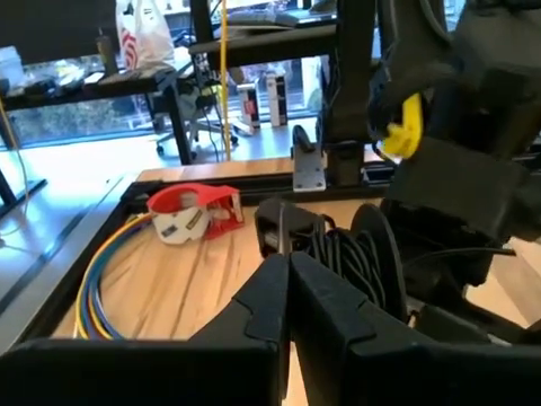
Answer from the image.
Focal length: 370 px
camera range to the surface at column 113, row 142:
11.3 feet.
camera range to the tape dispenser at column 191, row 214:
1.6 feet.
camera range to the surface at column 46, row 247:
6.7 feet.
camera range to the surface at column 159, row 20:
6.0 feet.
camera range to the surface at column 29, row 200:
8.5 feet.
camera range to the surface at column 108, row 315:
1.3 feet.
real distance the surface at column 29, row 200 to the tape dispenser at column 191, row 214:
8.8 feet.
